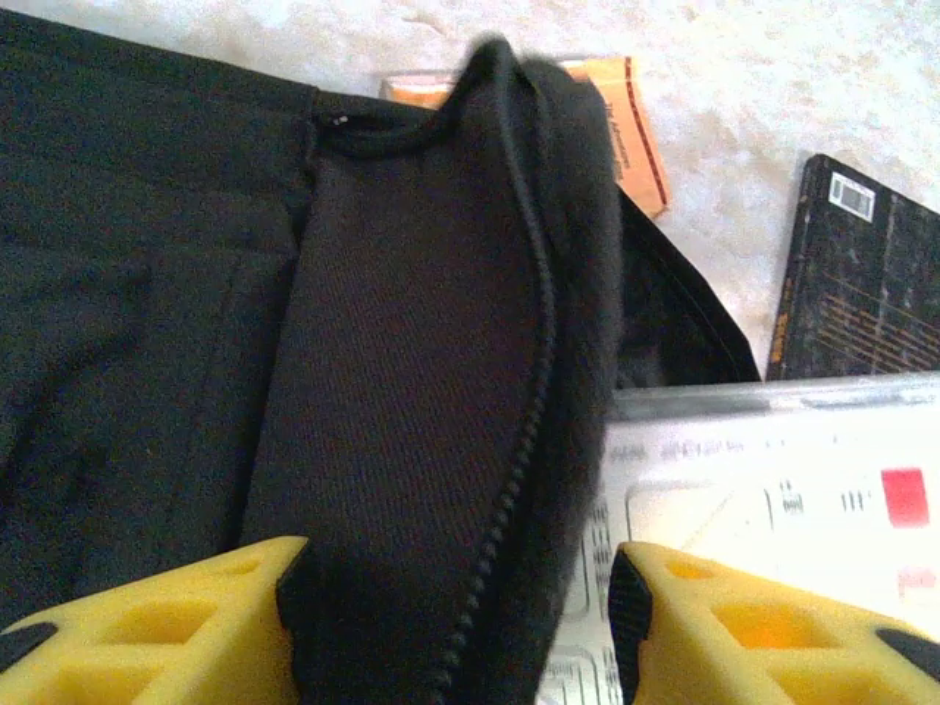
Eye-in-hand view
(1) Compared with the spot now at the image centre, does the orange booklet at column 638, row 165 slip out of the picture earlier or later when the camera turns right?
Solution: later
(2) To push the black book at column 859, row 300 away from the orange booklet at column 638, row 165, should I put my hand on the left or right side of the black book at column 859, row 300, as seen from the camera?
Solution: left
